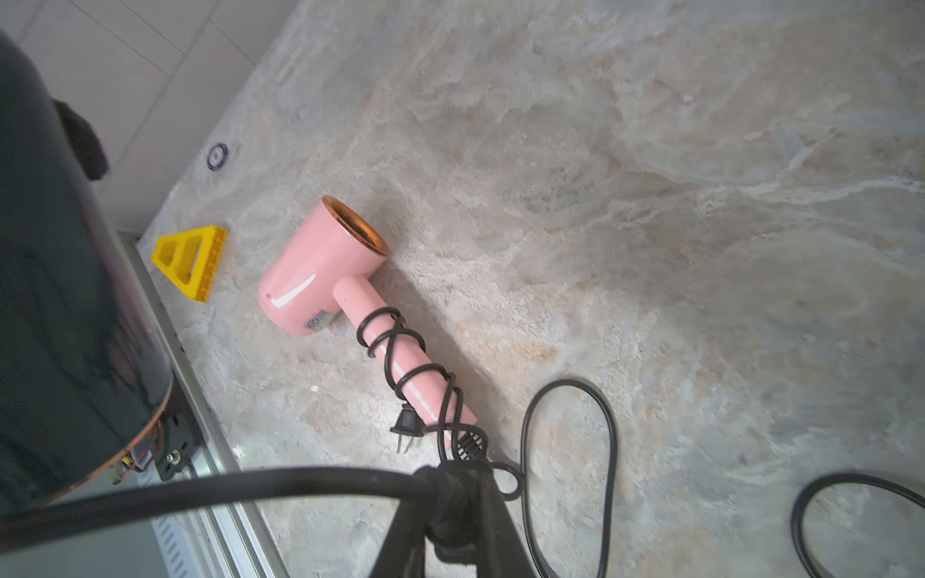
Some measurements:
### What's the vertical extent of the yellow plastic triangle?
16 mm

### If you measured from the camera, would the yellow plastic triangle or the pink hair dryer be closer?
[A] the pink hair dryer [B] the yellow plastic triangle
[A]

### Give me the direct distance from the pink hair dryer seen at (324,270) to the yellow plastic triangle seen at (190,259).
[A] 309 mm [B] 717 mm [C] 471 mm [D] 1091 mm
[A]

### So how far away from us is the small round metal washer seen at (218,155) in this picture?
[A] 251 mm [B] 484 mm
[B]

